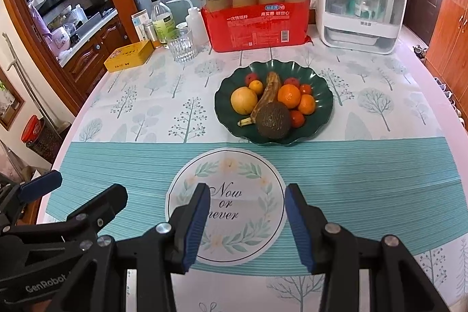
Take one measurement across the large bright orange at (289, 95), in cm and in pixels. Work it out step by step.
True size ~ 4.5 cm
Opposite edges: (280, 88), (299, 103)
Size in the image = sqrt((299 - 280)**2 + (103 - 88)**2) = 24 px
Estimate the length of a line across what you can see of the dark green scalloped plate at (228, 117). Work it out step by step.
True size ~ 24.0 cm
Opposite edges: (214, 101), (332, 103)
Size in the image = sqrt((332 - 214)**2 + (103 - 101)**2) = 118 px
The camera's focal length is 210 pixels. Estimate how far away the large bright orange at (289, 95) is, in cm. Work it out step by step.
Distance from the camera = focal length * true size / size in the image = 210 * 4.5 / 24 = 39.4 cm
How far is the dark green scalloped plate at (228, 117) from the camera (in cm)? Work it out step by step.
Distance from the camera = focal length * true size / size in the image = 210 * 24.0 / 118 = 42.7 cm
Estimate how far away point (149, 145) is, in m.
0.41
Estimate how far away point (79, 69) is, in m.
1.10
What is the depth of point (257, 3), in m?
0.46
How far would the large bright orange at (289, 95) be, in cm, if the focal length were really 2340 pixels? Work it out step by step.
Distance from the camera = focal length * true size / size in the image = 2340 * 4.5 / 24 = 438.8 cm
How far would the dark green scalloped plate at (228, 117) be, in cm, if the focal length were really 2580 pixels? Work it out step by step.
Distance from the camera = focal length * true size / size in the image = 2580 * 24.0 / 118 = 524.7 cm
